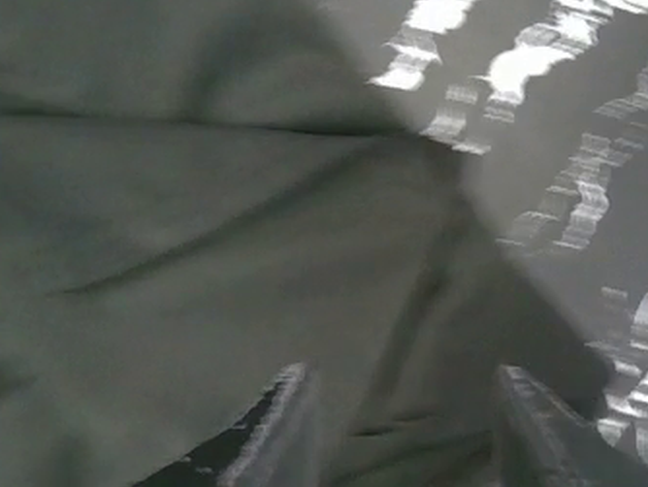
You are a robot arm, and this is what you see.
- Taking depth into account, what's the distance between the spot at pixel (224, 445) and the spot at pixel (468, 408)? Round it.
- 17 centimetres
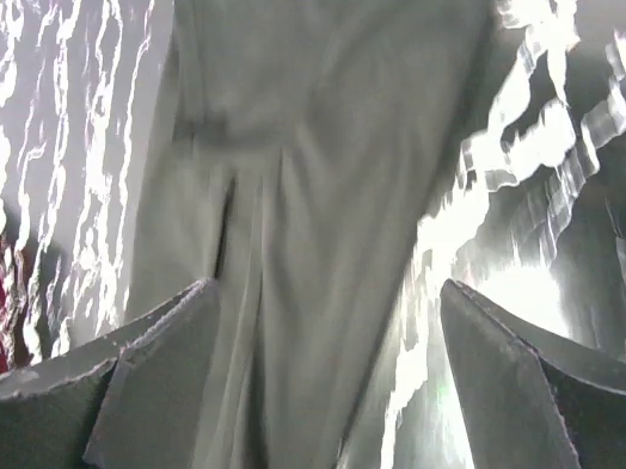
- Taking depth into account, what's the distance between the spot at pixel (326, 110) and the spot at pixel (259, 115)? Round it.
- 5 centimetres
